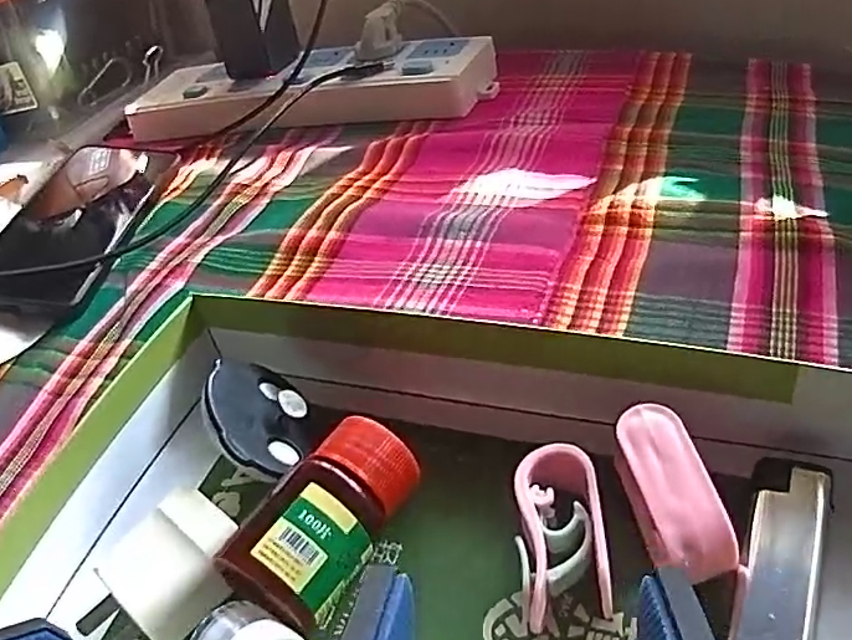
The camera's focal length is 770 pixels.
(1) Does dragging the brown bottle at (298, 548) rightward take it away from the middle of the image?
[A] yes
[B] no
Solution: [B] no
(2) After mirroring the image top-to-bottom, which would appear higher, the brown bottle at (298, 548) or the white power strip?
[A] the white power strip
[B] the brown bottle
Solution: [B] the brown bottle
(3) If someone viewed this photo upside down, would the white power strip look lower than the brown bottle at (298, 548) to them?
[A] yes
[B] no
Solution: [A] yes
